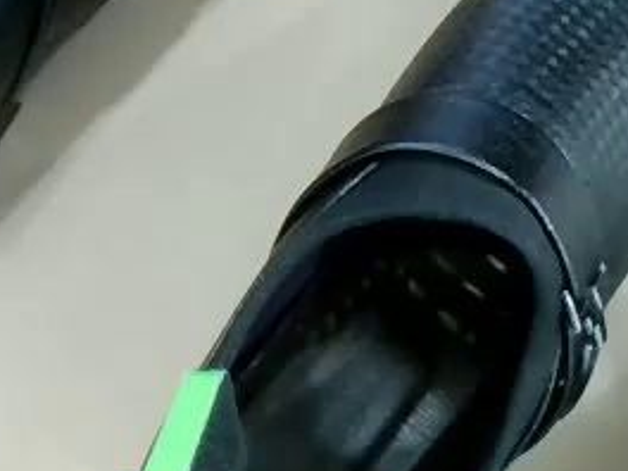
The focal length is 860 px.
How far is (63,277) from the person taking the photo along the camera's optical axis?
0.261 metres

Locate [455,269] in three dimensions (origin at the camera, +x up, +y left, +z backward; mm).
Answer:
(-8, -31, -190)

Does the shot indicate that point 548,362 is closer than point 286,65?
Yes

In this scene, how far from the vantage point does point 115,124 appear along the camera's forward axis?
0.860ft

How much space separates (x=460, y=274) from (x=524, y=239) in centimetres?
3.0

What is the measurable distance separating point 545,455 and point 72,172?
0.557 ft

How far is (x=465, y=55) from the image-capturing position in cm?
20.5

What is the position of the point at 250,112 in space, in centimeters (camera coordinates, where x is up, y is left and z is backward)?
(3.7, 2.0, -26.2)

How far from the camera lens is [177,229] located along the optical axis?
0.261 meters

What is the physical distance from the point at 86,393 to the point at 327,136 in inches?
4.28

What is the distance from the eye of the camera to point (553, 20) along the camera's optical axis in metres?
0.206

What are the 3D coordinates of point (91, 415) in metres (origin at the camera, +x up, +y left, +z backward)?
(-0.056, 0.070, -0.259)

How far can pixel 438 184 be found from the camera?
16.4cm

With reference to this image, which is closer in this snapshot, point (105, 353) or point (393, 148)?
point (393, 148)

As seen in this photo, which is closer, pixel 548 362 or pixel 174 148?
pixel 548 362

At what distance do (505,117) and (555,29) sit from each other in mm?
40

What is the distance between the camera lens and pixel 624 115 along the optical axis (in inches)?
7.98

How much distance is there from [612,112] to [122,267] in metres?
0.150

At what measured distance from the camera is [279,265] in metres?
0.172

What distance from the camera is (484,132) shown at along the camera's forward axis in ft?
0.569

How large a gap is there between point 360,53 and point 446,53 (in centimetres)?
5.6
